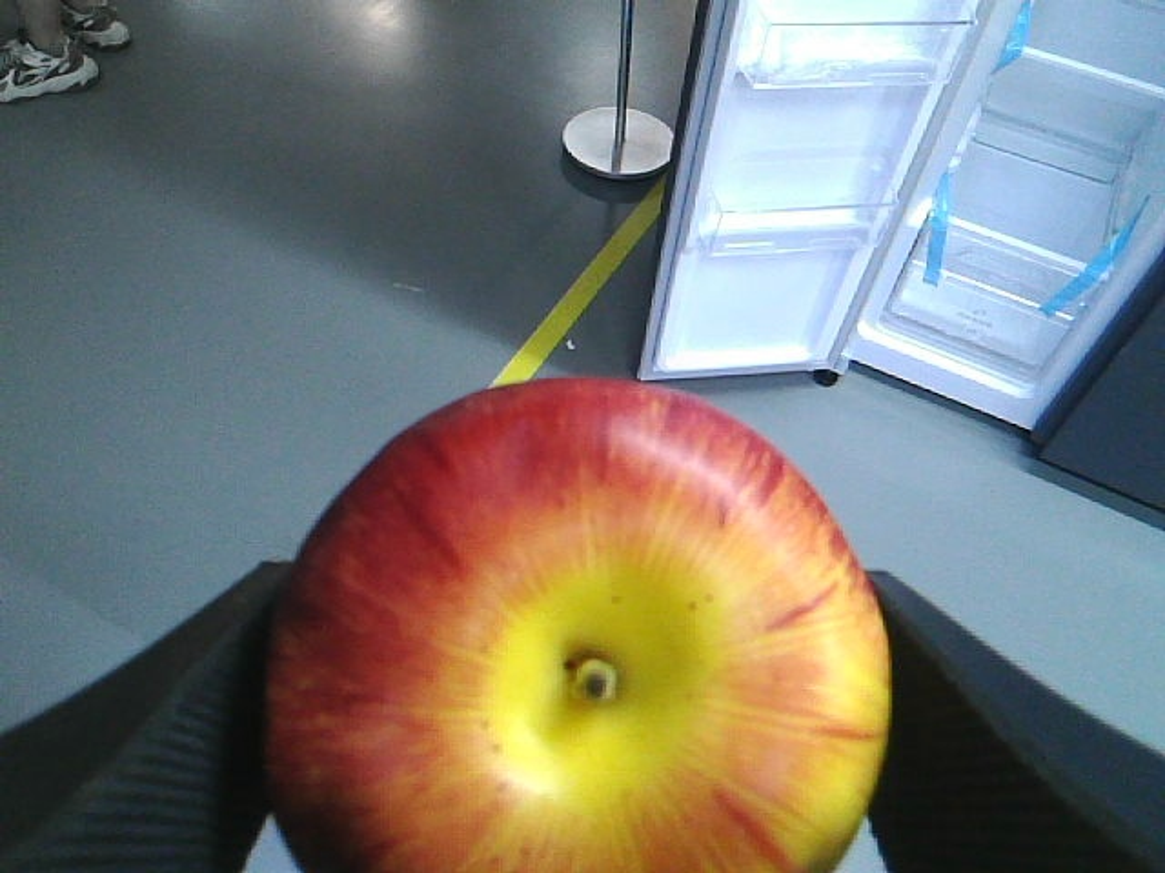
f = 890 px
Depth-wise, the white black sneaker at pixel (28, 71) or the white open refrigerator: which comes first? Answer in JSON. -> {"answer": "white open refrigerator"}
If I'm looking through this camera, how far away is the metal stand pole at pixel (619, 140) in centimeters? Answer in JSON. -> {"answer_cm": 214.4}
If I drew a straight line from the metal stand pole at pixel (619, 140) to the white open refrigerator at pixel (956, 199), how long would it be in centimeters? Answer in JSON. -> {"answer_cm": 82.2}
